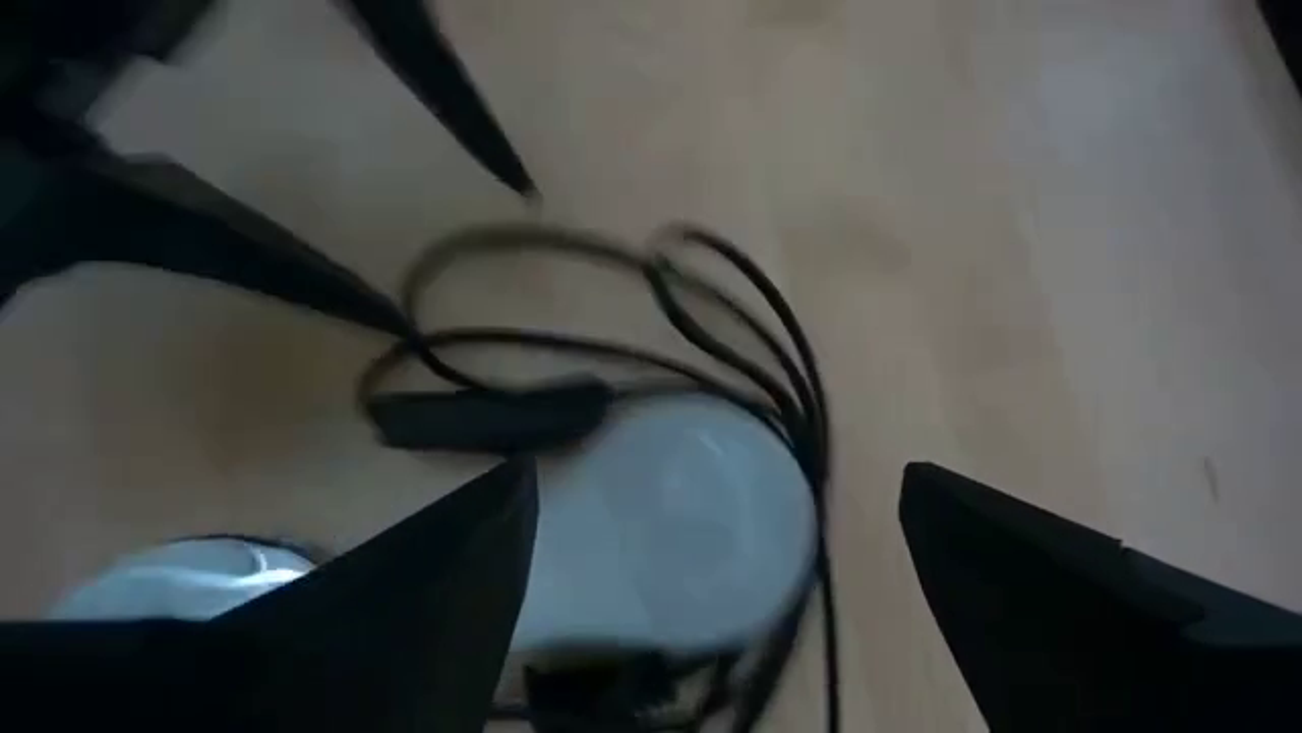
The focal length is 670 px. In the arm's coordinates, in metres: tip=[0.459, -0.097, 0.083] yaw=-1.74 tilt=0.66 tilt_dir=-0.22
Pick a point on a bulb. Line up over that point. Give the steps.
Bulb: pixel (670, 512)
Spot straight below the gripper: (678, 521)
Error right in the picture ~ -0.001 m
Error up in the picture ~ 0.003 m
Picture right, in the arm's axes = (cos(yaw), sin(yaw)) = (cos(-1.74), sin(-1.74)) = (-0.168, -0.986)
Picture up, in the arm's axes = (-sin(yaw), cos(yaw)) = (0.986, -0.168)
Move = error right * picture right + error up * picture up = -0.001 * (-0.168, -0.986) + 0.003 * (0.986, -0.168) = (0.003, 0.000) m
Target = tip + move = (0.459, -0.097) + (0.003, 0.000) = (0.462, -0.097) m
Distance to move = sqrt(0.003**2 + 0.000**2) = 0.003 m
Lined up already (within 0.02 m)? 0.003 < 0.02, so yes
